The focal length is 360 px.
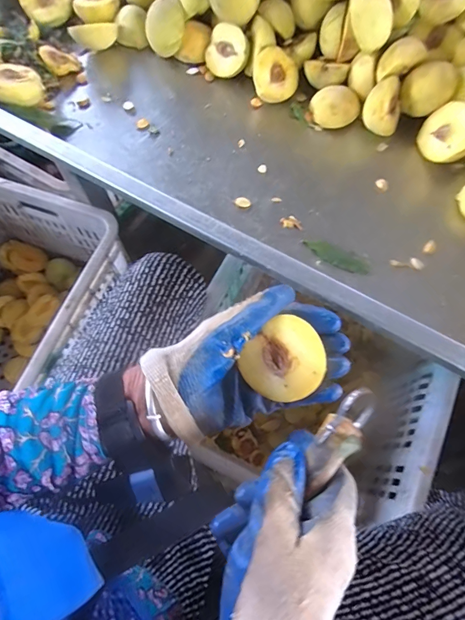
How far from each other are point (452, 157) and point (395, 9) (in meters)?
0.196

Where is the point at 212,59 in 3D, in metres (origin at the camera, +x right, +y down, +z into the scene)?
(-0.029, -0.362, 0.526)

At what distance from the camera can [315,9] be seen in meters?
0.491

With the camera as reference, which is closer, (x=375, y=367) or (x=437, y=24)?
(x=437, y=24)

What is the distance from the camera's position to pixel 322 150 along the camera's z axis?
1.605 ft

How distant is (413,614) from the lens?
0.297m

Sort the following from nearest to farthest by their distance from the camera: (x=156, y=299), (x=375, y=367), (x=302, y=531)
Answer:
1. (x=302, y=531)
2. (x=156, y=299)
3. (x=375, y=367)

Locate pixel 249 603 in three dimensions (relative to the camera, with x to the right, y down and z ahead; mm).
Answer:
(9, 156, 193)

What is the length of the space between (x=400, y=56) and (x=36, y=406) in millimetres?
544

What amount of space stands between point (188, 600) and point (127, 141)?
0.529m

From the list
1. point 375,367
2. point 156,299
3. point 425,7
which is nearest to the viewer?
point 156,299

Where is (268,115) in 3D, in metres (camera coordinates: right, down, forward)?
(0.050, -0.274, 0.513)

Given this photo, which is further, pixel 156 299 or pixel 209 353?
pixel 156 299

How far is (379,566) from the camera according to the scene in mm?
326

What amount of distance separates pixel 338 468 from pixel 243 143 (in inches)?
16.22

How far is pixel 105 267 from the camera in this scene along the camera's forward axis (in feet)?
1.939

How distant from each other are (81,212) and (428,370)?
1.955 feet

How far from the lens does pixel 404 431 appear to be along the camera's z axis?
52.1 centimetres

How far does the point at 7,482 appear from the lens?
25.4 cm

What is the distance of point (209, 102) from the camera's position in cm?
51.7

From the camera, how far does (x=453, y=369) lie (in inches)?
12.14

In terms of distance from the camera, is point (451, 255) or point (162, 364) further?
point (451, 255)

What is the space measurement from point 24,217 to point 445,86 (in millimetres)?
708
